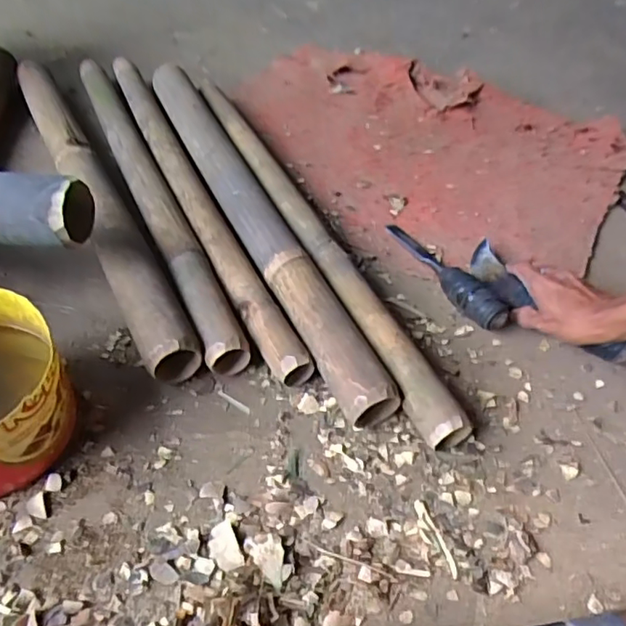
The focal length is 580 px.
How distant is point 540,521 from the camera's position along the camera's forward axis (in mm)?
483

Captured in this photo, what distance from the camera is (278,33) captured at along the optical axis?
3.898ft

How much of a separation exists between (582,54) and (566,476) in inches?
32.61

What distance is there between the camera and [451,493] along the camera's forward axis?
1.626ft

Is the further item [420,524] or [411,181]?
[411,181]

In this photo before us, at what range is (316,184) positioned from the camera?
0.78 m

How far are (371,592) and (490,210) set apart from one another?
1.617ft

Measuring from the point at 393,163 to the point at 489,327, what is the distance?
1.053 feet

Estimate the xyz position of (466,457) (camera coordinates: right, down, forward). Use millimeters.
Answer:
(138, 130, 518)

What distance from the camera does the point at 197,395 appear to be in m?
0.55

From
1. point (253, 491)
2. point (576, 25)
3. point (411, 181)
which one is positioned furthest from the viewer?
point (576, 25)

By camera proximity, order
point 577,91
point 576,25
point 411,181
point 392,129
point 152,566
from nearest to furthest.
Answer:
point 152,566 → point 411,181 → point 392,129 → point 577,91 → point 576,25

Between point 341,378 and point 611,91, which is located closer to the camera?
point 341,378

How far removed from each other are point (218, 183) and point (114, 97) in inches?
11.14

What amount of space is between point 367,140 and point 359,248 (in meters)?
0.24

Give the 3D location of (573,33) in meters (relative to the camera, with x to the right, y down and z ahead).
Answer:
(0.477, -0.513, 1.074)

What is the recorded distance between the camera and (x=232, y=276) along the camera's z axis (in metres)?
0.60

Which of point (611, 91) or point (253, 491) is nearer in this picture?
point (253, 491)

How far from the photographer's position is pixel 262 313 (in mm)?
569

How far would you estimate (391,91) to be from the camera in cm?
94.1

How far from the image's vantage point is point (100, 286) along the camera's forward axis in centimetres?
63.0

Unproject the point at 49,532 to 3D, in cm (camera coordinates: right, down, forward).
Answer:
(-20.8, 17.4, 45.3)

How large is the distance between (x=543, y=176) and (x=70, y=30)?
0.96 m
